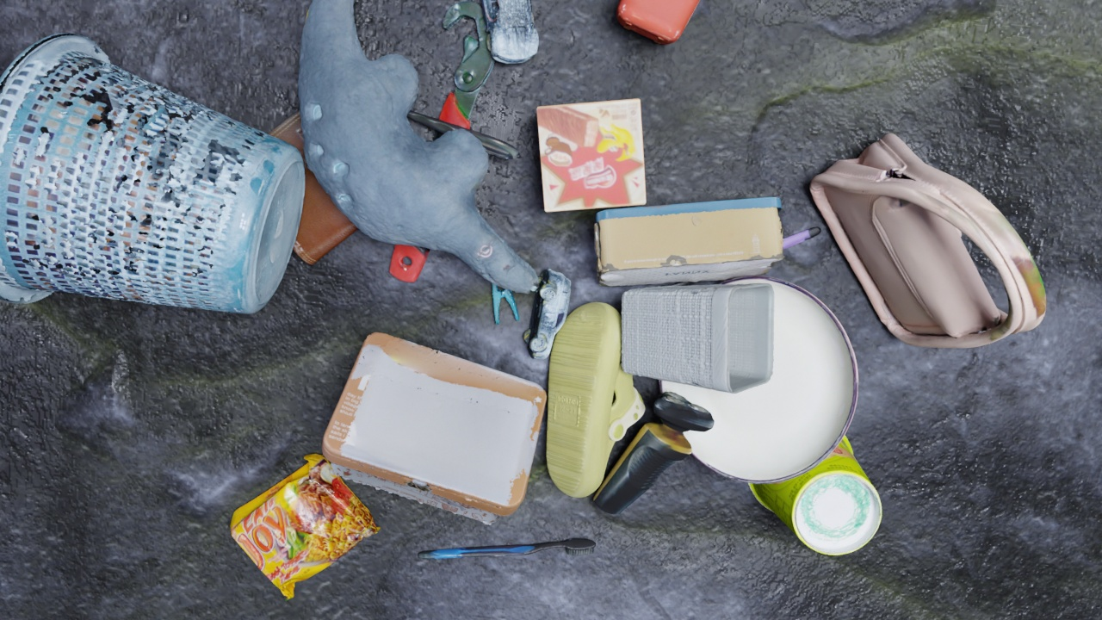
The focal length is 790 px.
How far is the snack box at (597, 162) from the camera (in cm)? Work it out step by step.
Opposite edges: (587, 102), (596, 208)
Actual size ~ 9.8 cm
Size in pixels = sqrt((596 - 587)**2 + (208 - 102)**2) = 106 px
Distance from the camera = focal length * actual size / size in pixels = 790 * 9.8 / 106 = 73.0 cm
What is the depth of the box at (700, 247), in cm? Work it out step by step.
Opposite edges: (595, 248), (783, 234)
Actual size ~ 17.6 cm
Size in pixels = sqrt((783 - 595)**2 + (248 - 234)**2) = 189 px
Distance from the camera = focal length * actual size / size in pixels = 790 * 17.6 / 189 = 73.6 cm
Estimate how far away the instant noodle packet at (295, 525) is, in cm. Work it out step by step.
Opposite edges: (254, 563), (351, 489)
Actual size ~ 12.6 cm
Size in pixels = sqrt((351 - 254)**2 + (563 - 489)**2) = 122 px
Distance from the camera = focal length * actual size / size in pixels = 790 * 12.6 / 122 = 81.6 cm
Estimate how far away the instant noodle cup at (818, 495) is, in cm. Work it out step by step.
Opposite edges: (755, 498), (852, 449)
Actual size ~ 10.5 cm
Size in pixels = sqrt((852 - 755)**2 + (498 - 449)**2) = 109 px
Distance from the camera = focal length * actual size / size in pixels = 790 * 10.5 / 109 = 76.1 cm
